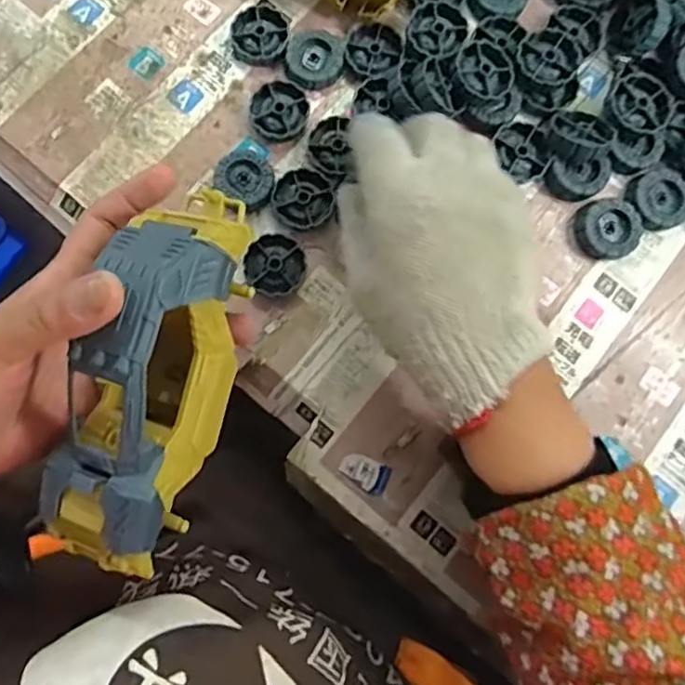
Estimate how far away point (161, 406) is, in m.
0.252
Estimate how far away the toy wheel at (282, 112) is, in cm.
41.4
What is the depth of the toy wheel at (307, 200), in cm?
40.2
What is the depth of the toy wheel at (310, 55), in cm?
42.0
